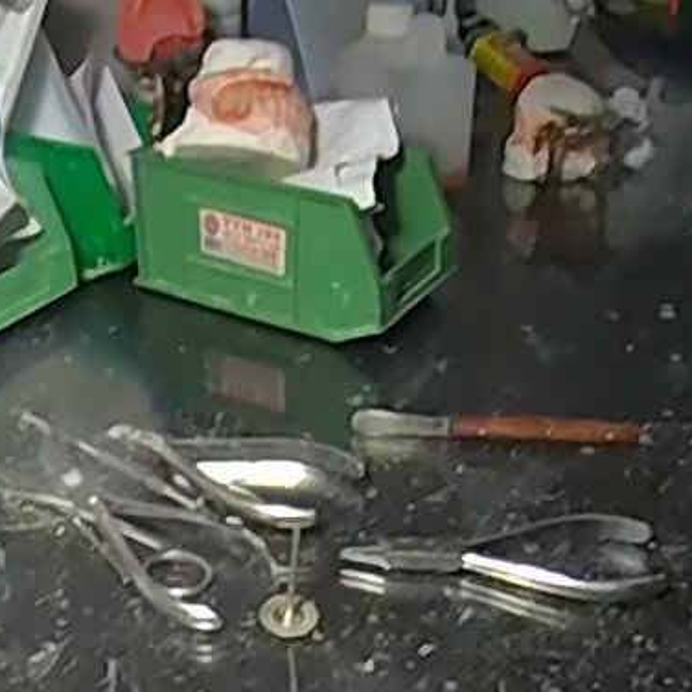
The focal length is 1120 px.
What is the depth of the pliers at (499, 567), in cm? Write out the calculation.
Edge pixels: (338, 556), (646, 556)
Physical size across the line of sight ≈ 12.6 cm
Size in the image = 646 - 338 = 308 px
Depth = focal length * physical size / size in the image = 1120 * 12.6 / 308 = 45.8 cm
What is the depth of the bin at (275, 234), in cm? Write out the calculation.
Edge pixels: (136, 244), (456, 244)
Physical size across the line of sight ≈ 19.0 cm
Size in the image = 456 - 136 = 320 px
Depth = focal length * physical size / size in the image = 1120 * 19.0 / 320 = 66.5 cm
